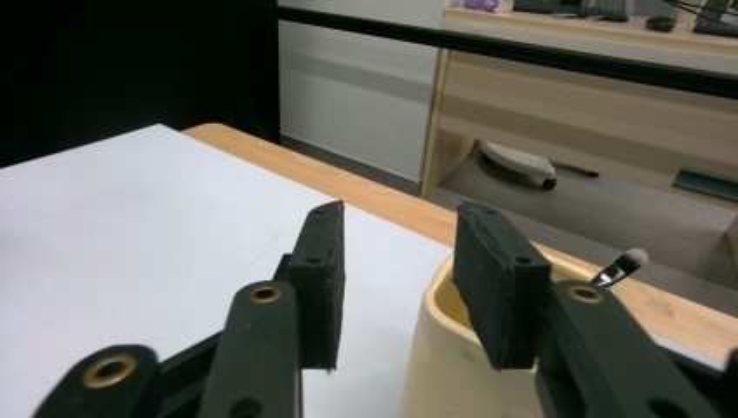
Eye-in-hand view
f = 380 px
**Question:** Which has the lower depth value, the surface at [75, 138] or the surface at [206, 293]?
**Answer:** the surface at [206, 293]

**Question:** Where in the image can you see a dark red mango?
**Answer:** I don't see any dark red mango in this image.

**Question:** Locate a thin dark brush and estimate the distance from the camera (m).
**Answer:** [620, 267], 0.184 m

